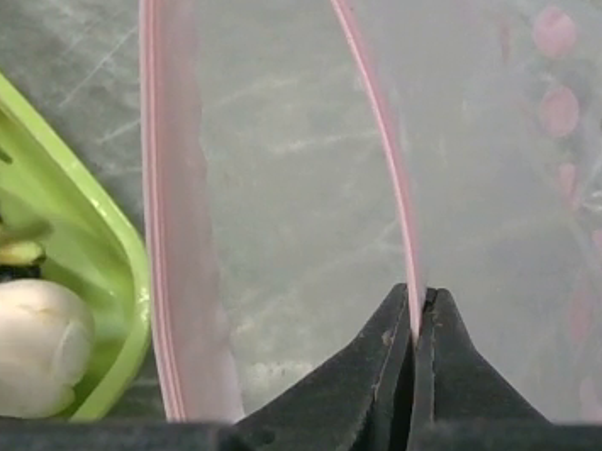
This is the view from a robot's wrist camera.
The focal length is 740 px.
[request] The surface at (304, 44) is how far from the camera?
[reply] The camera is 43.6 centimeters from the surface at (304, 44).
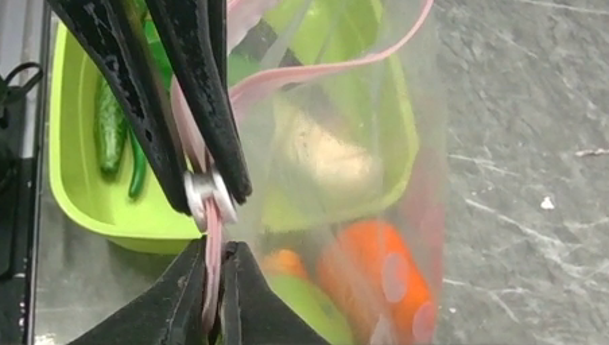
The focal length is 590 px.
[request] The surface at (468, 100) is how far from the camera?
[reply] The camera is 58.4 centimeters from the surface at (468, 100).
